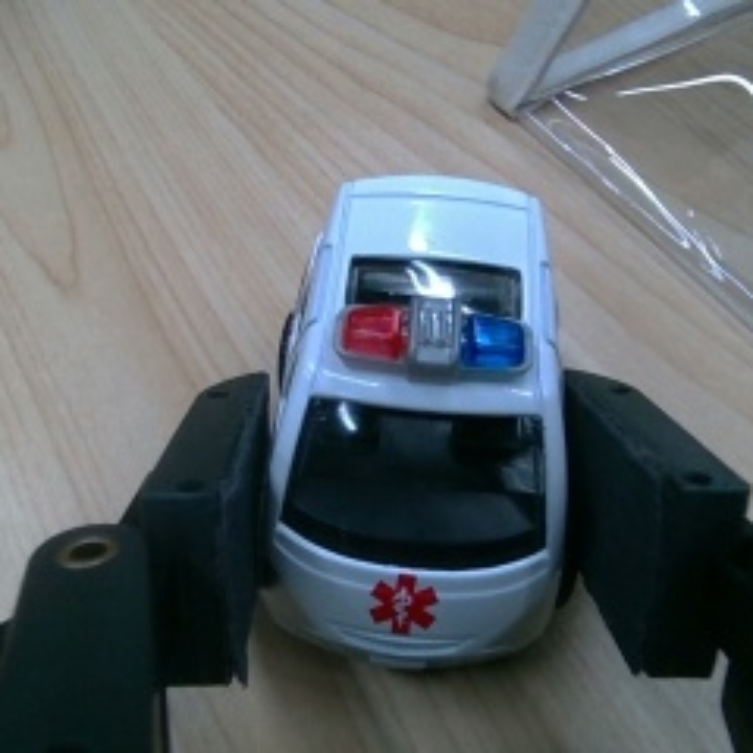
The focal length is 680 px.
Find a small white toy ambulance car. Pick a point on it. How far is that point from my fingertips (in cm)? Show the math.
Where the fingertips would meet: at (410, 416), depth: about 11.2 cm
Small white toy ambulance car: at (415, 512), depth: about 7.6 cm
Forward = object depth - fingertip depth = 7.6 - 11.2 = -3.6 cm
Right of the fingertips: about -0.2 cm
Down from the fingertips: about 0.9 cm
Straight-line distance = sqrt(forward^2 + right^2 + down^2) = sqrt((-3.6)^2 + (-0.2)^2 + 0.9^2) = 3.7 cm
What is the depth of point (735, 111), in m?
0.158
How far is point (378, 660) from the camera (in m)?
0.077
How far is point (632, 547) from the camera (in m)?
0.073
